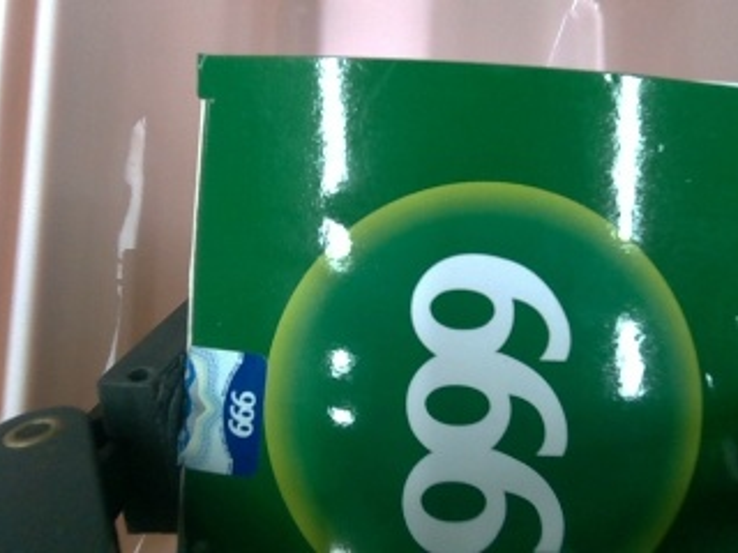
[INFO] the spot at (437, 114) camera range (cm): 7.1
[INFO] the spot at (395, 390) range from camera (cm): 7.0
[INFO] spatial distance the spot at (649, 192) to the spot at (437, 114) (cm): 3.2
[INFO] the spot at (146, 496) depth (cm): 7.2
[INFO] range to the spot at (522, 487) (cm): 6.9
